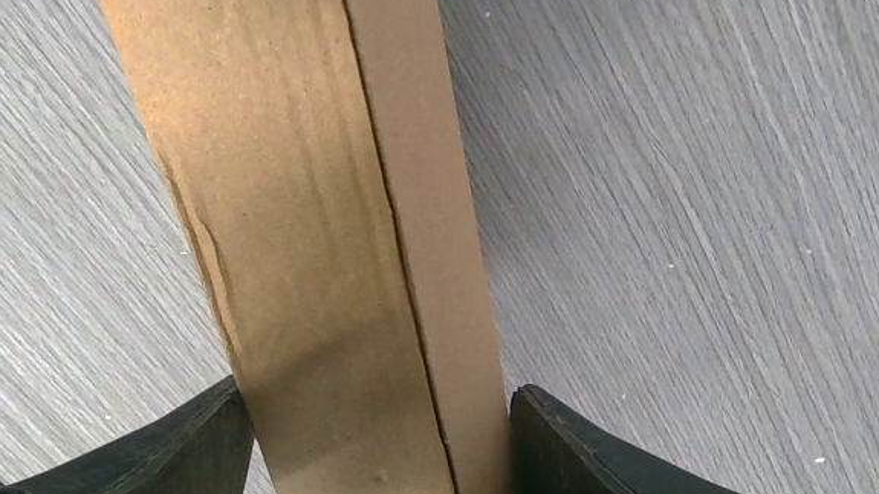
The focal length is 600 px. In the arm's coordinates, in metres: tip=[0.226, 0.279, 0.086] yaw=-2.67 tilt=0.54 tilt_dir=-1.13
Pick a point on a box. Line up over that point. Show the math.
Box: pixel (289, 78)
Where the gripper would land: (380, 391)
Gap right in the picture ≈ -0.016 m
Gap up in the picture ≈ 0.071 m
Picture right, in the arm's axes = (cos(yaw), sin(yaw)) = (cos(-2.67), sin(-2.67)) = (-0.891, -0.454)
Picture up, in the arm's axes = (-sin(yaw), cos(yaw)) = (0.454, -0.891)
Move = gap right × picture right + gap up × picture up = -0.016 × (-0.891, -0.454) + 0.071 × (0.454, -0.891) = (0.046, -0.056) m
Goal = tip + move = (0.226, 0.279) + (0.046, -0.056) = (0.272, 0.223) m
Length of the move = √(0.046² + (-0.056)²) = 0.072 m
Lined up to begin with (within 0.02 m)? 0.072 ≥ 0.02, so no
